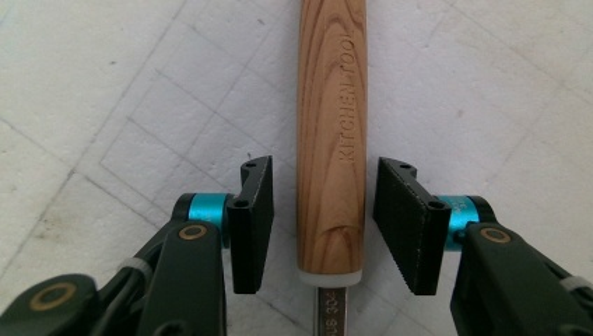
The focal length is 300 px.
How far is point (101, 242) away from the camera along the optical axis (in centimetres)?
10.8

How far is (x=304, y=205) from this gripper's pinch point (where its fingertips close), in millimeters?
30

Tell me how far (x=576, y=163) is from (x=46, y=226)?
0.623 ft

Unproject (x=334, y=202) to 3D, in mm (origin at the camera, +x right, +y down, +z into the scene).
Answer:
(11, 10, 85)

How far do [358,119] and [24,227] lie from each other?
0.123 meters

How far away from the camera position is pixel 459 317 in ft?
0.224

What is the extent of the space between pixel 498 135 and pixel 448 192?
27mm

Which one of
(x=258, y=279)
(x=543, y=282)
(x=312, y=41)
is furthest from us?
(x=312, y=41)

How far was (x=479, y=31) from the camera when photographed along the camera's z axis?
0.105 m

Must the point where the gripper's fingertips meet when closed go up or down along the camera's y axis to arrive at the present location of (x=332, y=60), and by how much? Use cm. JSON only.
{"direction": "up", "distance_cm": 4.0}

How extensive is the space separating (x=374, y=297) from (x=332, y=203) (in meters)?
0.046

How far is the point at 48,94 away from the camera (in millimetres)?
106

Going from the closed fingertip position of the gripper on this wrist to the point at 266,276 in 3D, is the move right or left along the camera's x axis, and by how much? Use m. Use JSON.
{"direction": "left", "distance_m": 0.020}

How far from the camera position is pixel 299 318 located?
108 millimetres

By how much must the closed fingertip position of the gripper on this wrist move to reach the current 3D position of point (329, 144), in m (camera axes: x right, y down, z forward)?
(0.000, -0.014, -0.024)

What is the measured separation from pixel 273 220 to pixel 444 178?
0.202 ft

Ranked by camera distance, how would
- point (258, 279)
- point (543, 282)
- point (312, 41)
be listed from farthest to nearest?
1. point (312, 41)
2. point (258, 279)
3. point (543, 282)

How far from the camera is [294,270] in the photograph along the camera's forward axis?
0.108 meters

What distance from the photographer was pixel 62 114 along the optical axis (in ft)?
0.349

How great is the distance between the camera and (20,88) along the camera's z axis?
0.106 m

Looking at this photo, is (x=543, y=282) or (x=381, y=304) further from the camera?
(x=381, y=304)

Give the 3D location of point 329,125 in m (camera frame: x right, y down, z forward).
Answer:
(0.010, -0.013, 0.092)

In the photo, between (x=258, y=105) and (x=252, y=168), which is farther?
(x=258, y=105)

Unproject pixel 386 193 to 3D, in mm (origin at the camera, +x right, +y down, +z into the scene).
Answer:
(25, 7, 85)

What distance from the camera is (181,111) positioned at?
0.348ft

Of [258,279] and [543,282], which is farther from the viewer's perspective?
[258,279]

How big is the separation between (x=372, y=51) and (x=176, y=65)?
6.8 centimetres
